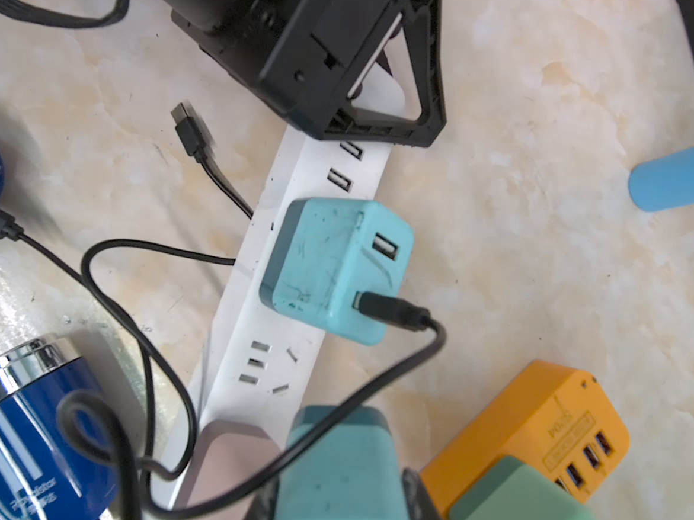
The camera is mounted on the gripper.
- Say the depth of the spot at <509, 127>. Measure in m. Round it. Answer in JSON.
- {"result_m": 0.24}
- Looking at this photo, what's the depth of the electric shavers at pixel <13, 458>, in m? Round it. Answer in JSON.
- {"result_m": 0.13}
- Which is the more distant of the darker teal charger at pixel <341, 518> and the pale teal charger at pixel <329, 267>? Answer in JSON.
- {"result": "pale teal charger"}
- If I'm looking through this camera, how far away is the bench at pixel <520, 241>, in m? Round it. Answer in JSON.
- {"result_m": 0.24}
